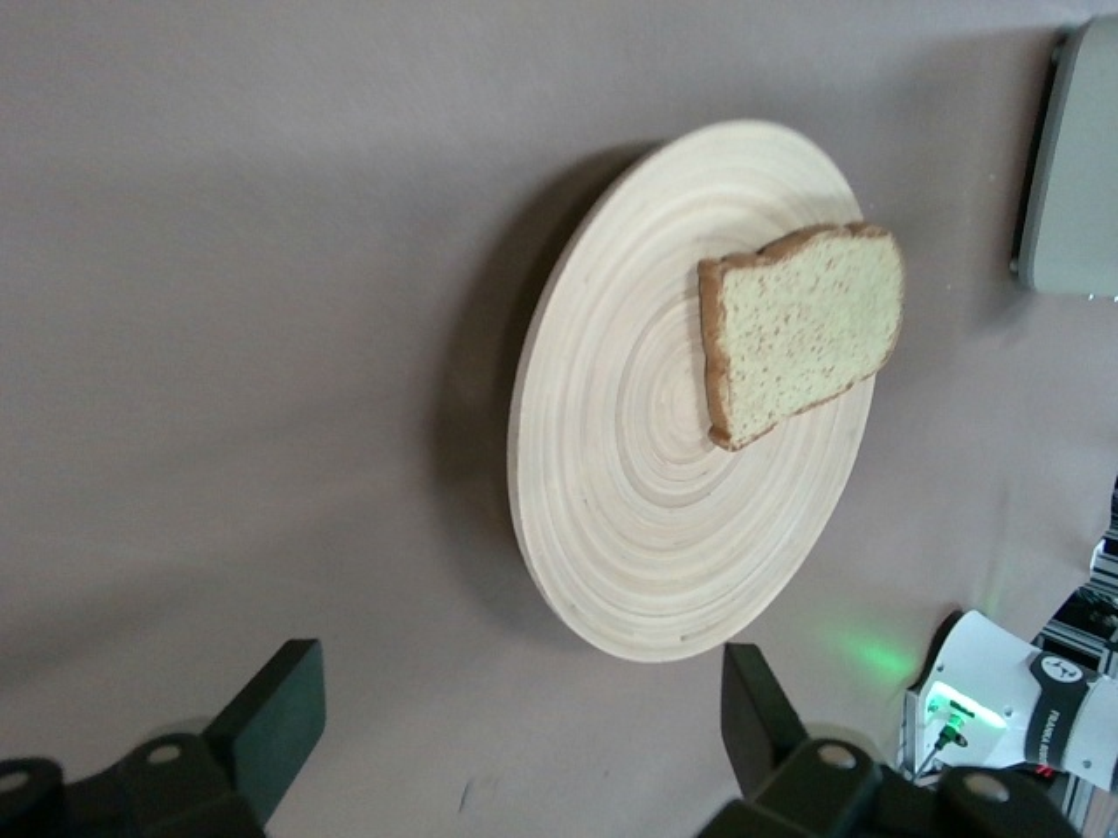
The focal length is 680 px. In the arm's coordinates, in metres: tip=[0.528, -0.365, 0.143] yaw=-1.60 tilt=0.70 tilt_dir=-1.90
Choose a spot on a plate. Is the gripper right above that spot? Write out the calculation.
Plate: pixel (657, 536)
Going straight down, the gripper lands at: (308, 500)
Gap right in the image ≈ 0.192 m
Gap up in the image ≈ -0.069 m
Image right, in the arm's axes = (cos(yaw), sin(yaw)) = (cos(-1.60), sin(-1.60)) = (-0.029, -1.000)
Image up, in the arm's axes = (-sin(yaw), cos(yaw)) = (1.000, -0.029)
Move = gap right × image right + gap up × image up = 0.192 × (-0.029, -1.000) + (-0.069) × (1.000, -0.029) = (-0.075, -0.190) m
New position = tip + move = (0.528, -0.365) + (-0.075, -0.190) = (0.453, -0.555) m
Distance to move = √((-0.075)² + (-0.190)²) = 0.204 m
Lined up (within 0.02 m)? 0.204 ≥ 0.02, so no
